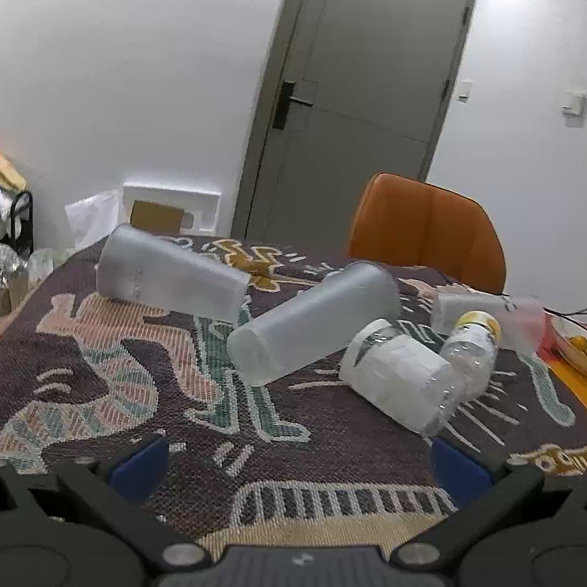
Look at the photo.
**With respect to the long cup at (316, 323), is the yellow cap at (472, 318) on the right or the left as seen in the photo?**
Right

**Given a 13 centimetres finger opening, is the long cup too wide?**
No

